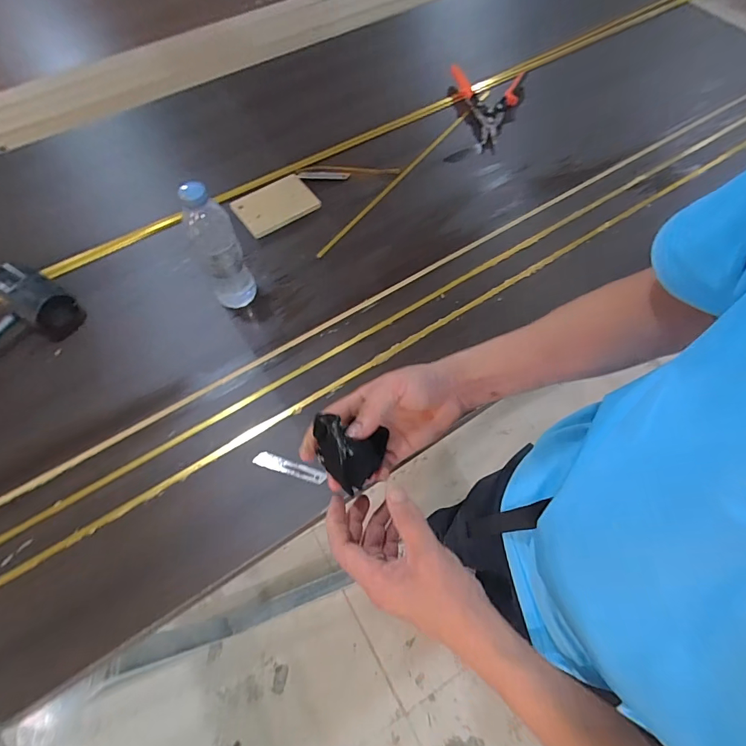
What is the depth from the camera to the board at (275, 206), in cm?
80.5
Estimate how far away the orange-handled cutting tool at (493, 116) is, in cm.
91.7
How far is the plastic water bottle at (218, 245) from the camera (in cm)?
63.5
